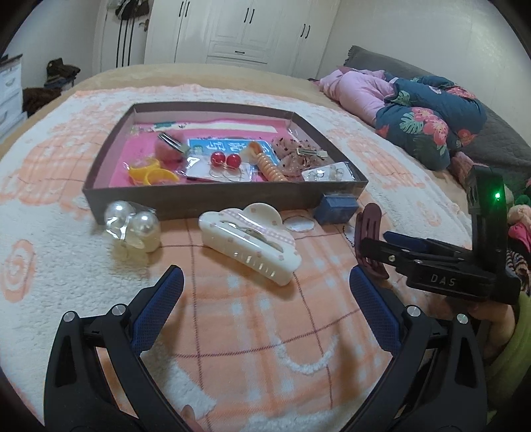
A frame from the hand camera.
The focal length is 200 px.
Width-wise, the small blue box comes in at 3 cm.
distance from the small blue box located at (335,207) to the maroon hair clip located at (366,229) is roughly 5 cm
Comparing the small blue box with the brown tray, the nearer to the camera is the brown tray.
